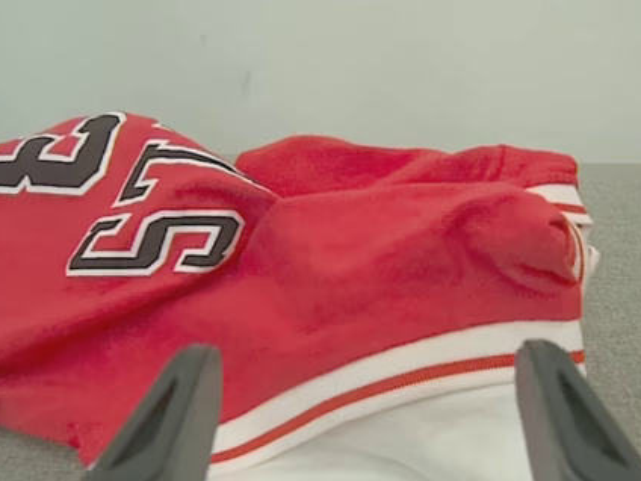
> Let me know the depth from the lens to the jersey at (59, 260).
27.8 centimetres
